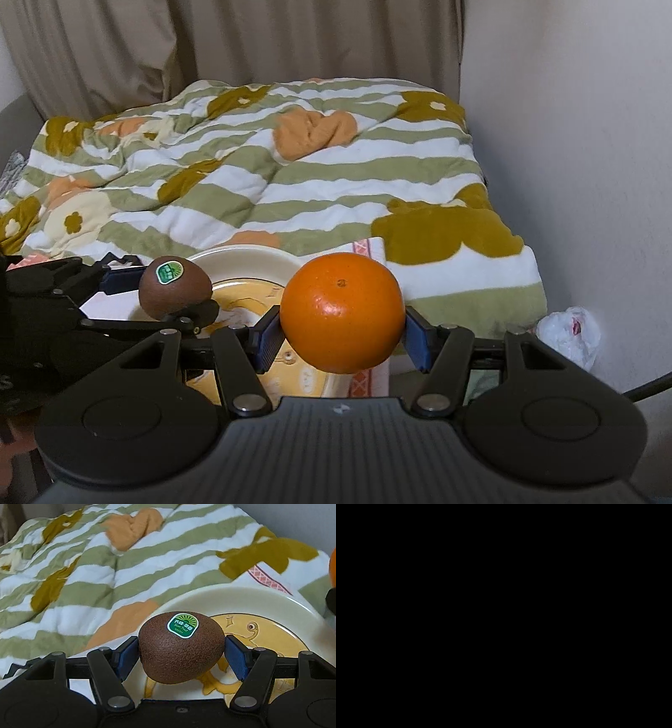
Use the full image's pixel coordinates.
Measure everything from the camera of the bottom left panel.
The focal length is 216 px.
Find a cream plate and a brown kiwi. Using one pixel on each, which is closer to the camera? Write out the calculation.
Cream plate: pixel (275, 602), depth: about 20.4 cm
Brown kiwi: pixel (181, 647), depth: about 12.5 cm
Compare the depths: 12.5 < 20.4
Closer to the camera: brown kiwi
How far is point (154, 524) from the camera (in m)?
0.721
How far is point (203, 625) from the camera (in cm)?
13.7
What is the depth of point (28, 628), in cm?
48.5
